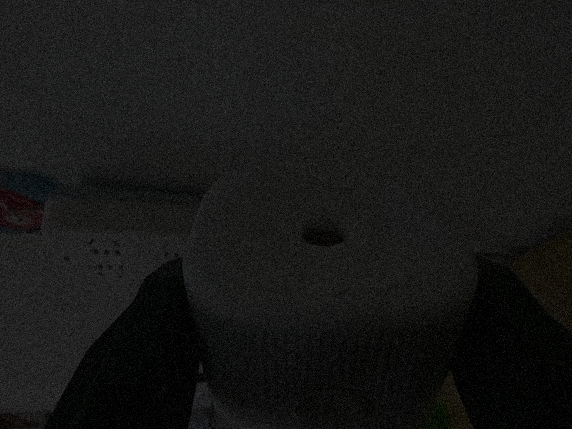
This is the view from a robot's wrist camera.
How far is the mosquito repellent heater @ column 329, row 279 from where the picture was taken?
Roughly 2.6 inches.

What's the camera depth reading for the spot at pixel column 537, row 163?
Roughly 9.3 inches.

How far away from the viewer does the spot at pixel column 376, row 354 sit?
Roughly 2.5 inches.

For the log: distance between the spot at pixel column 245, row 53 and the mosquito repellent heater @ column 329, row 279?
Roughly 5.2 inches.

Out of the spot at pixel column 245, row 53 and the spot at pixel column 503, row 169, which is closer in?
The spot at pixel column 245, row 53.

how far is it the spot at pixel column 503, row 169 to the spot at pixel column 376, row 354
Roughly 8.6 inches.

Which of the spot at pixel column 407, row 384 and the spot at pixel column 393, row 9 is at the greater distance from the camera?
The spot at pixel column 393, row 9.

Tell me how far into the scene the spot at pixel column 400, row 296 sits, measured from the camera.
Roughly 2.5 inches.

